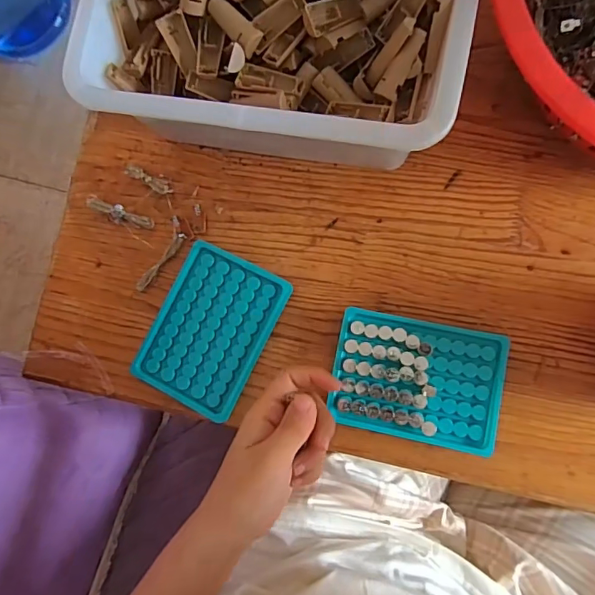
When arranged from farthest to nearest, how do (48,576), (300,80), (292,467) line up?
1. (48,576)
2. (300,80)
3. (292,467)

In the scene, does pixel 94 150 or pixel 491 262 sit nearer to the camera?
pixel 491 262

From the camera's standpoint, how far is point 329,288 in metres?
0.432

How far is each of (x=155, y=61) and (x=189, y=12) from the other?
4.7cm

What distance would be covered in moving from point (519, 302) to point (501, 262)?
0.118 ft

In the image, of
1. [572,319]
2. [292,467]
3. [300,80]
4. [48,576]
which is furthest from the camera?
[48,576]

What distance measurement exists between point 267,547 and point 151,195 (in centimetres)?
33.0

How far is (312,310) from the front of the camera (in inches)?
17.00

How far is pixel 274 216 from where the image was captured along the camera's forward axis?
0.447m

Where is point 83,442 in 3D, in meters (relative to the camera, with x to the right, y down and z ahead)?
(-0.192, 0.130, 0.439)

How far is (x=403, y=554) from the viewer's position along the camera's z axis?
0.397 meters

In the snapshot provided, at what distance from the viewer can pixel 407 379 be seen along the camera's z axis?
0.393 metres

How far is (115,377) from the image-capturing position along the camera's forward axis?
1.468 ft

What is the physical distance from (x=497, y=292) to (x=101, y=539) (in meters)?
0.466

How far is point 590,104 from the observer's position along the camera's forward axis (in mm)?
302

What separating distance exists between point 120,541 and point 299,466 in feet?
1.083

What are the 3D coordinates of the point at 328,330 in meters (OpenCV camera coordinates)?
(0.027, 0.029, 0.429)

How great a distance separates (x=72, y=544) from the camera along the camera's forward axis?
0.462 metres

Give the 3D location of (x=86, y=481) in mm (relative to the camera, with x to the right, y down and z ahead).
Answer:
(-196, 171, 455)

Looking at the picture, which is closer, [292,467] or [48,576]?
[292,467]

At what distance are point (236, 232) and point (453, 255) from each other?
0.193m

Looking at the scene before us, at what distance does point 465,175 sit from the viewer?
425mm

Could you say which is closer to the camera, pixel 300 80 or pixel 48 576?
pixel 300 80
